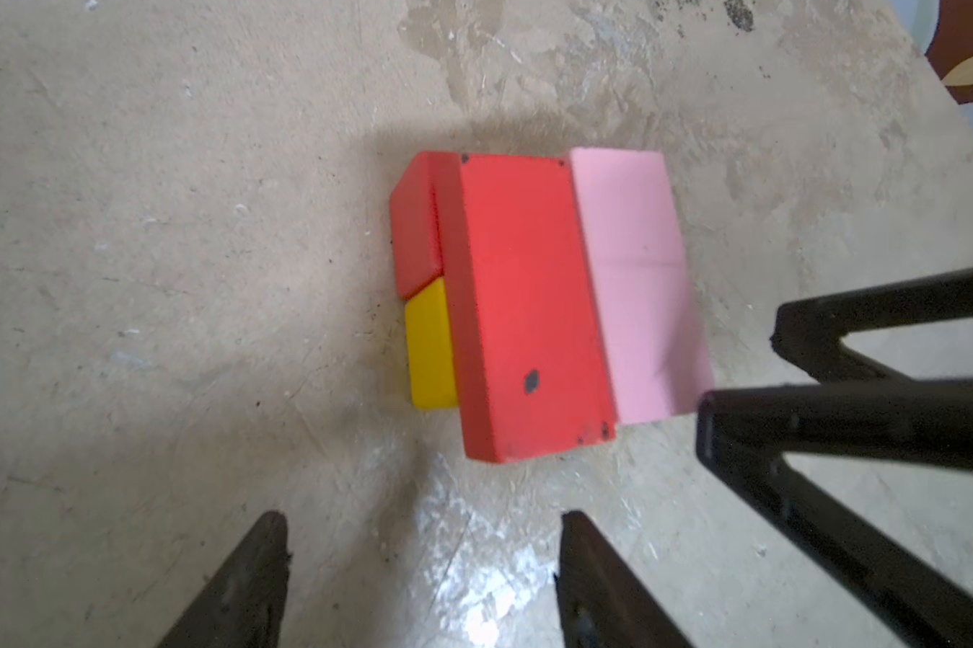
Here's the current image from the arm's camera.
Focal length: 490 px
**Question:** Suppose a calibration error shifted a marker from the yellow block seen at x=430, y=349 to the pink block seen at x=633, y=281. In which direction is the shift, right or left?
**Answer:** right

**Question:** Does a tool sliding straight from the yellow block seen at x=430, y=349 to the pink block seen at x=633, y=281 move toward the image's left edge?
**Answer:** no

